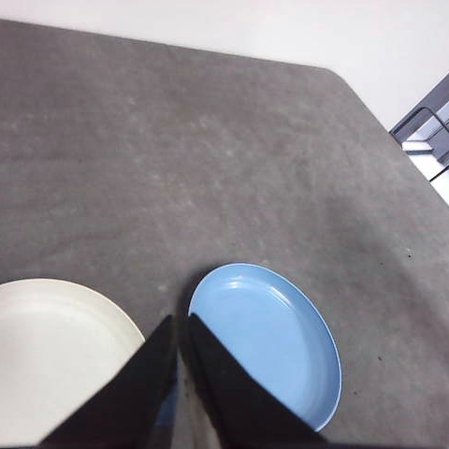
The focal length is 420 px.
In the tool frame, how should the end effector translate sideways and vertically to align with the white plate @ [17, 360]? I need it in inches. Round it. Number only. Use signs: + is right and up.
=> -6, -7
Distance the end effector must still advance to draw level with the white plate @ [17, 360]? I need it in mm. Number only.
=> 206
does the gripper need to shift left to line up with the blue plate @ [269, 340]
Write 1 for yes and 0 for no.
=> 0
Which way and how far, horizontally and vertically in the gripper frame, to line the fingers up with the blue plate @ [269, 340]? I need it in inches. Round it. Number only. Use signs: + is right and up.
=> 4, -9
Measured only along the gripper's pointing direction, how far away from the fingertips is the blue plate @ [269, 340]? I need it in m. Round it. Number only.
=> 0.32
